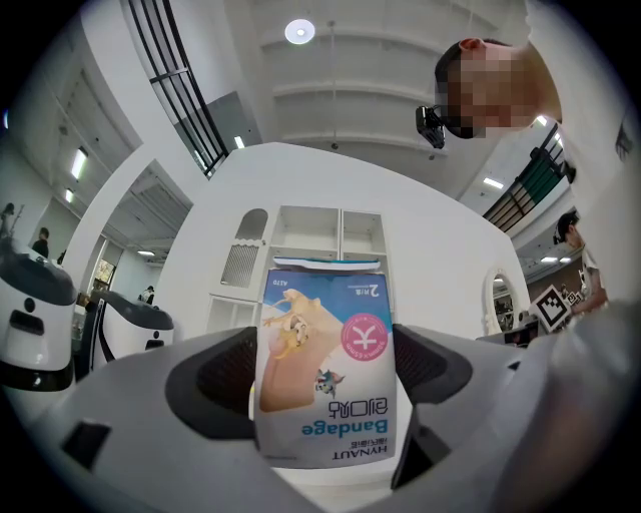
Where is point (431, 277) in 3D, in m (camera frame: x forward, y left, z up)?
(1.000, -0.817, -0.167)

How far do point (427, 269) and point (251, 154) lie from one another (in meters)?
2.650

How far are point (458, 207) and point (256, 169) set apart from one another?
8.055 feet

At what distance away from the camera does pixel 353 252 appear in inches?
33.09

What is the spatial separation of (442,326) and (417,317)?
8.62 inches

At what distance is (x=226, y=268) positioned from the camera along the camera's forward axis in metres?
0.767

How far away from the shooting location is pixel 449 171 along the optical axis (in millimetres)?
3742

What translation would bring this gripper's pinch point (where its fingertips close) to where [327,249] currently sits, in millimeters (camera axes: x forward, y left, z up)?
(733, -12, 82)

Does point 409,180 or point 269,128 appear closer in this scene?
point 409,180

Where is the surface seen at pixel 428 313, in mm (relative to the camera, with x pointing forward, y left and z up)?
(891, -728, -405)

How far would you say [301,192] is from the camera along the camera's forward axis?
56.57 inches

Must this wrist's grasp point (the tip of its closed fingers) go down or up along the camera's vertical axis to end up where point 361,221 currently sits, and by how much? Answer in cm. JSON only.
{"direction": "up", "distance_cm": 29.0}

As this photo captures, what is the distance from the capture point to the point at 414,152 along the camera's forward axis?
144.80 inches

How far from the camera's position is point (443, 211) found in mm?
1280

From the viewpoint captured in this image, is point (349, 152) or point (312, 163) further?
point (349, 152)

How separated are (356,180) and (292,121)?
386.1cm

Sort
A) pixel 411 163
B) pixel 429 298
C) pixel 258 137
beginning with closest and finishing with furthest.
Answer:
pixel 429 298
pixel 258 137
pixel 411 163

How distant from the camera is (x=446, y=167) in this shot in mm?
3683

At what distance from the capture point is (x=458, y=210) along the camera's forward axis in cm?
129.0

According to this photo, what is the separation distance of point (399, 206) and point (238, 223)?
1350 millimetres

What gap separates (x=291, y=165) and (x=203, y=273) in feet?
4.996

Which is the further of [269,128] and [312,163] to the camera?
[269,128]

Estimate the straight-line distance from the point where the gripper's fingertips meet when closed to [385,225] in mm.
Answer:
937

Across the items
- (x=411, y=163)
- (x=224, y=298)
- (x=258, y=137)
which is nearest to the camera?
(x=224, y=298)

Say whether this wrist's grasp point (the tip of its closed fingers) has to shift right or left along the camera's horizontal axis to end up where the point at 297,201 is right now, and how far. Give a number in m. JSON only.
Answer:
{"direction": "left", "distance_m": 0.250}

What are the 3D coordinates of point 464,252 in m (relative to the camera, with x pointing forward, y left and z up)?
(1.075, -1.273, 0.018)

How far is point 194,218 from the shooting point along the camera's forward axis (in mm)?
1413
